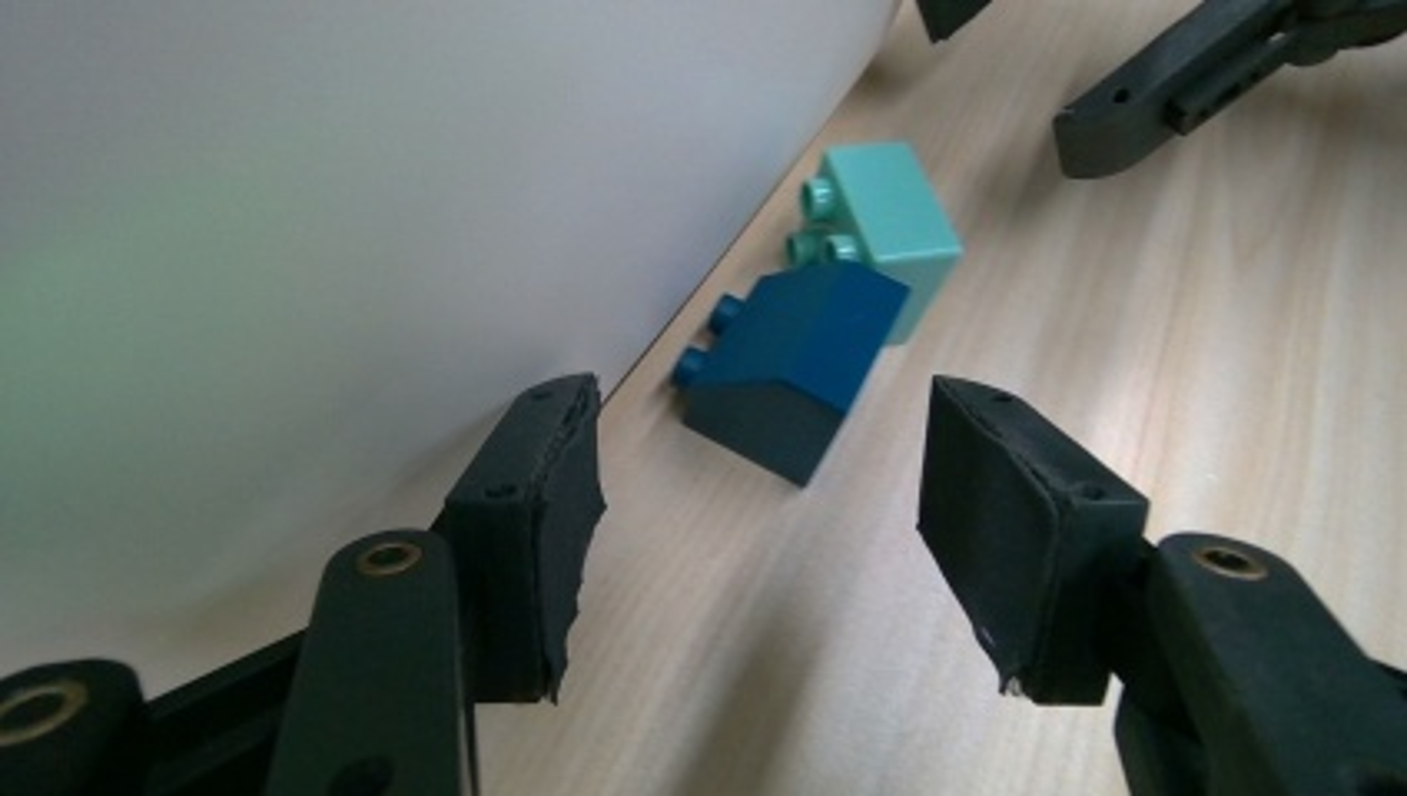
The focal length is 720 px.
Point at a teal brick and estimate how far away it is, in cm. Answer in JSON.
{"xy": [877, 223], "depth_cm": 14.0}
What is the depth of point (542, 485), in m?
0.08
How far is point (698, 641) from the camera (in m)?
0.13
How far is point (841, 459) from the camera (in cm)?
14.9
